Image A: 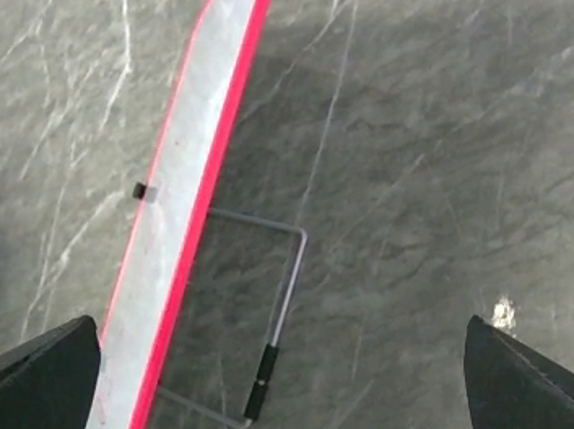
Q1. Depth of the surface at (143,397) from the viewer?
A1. 24.8 cm.

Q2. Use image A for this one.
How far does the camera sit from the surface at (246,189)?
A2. 51.5 cm.

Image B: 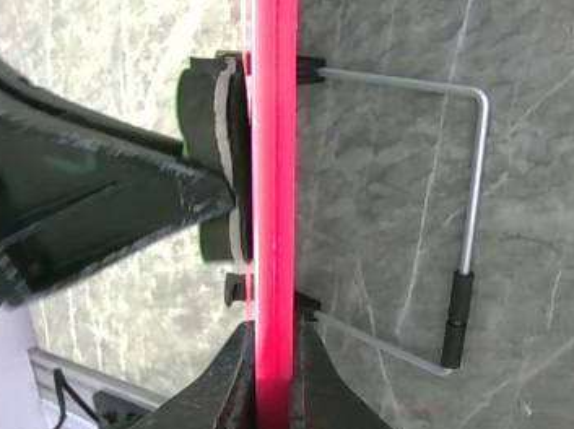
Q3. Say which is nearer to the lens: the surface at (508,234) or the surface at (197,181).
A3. The surface at (197,181).

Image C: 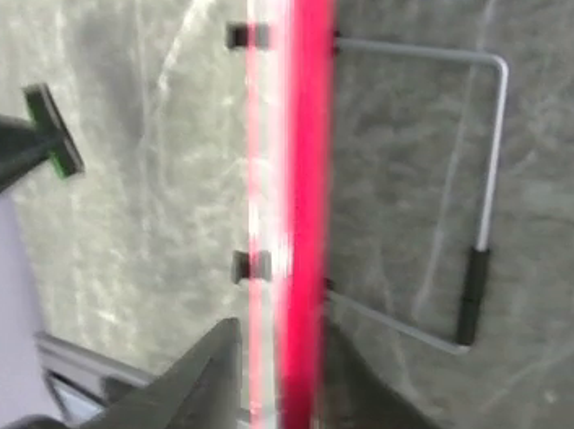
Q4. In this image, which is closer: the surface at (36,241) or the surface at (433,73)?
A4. The surface at (433,73).

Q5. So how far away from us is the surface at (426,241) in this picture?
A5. 33.8 cm.

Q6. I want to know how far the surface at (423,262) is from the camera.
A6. 34.3 cm.

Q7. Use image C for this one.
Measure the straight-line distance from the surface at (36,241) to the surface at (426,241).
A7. 56.8 cm.

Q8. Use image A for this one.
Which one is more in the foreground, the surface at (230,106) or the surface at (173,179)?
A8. The surface at (230,106).

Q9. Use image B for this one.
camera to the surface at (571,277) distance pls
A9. 28.1 cm.

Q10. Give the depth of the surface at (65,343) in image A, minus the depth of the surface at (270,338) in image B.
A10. 2.8 cm.

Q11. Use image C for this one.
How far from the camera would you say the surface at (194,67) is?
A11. 45.5 cm.

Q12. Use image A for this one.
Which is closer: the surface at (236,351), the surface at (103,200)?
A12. The surface at (236,351).

